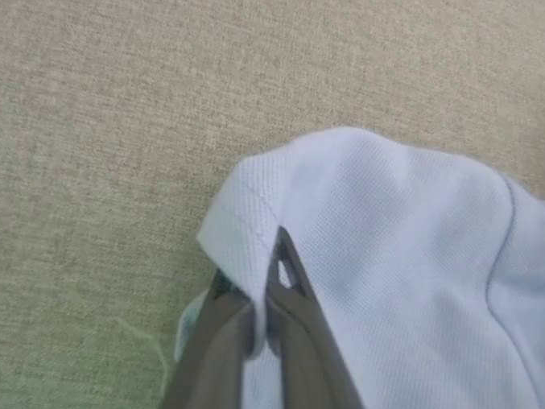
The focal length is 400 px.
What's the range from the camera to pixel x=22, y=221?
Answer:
approximately 10.8 centimeters
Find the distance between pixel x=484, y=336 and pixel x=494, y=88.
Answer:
approximately 11.3 centimeters
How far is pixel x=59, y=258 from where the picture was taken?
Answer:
approximately 10.9 centimeters
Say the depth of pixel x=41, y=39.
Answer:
approximately 12.5 centimeters
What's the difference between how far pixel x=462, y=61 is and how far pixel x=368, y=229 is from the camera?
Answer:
approximately 5.2 centimeters
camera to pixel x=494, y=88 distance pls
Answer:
approximately 18.4 centimeters
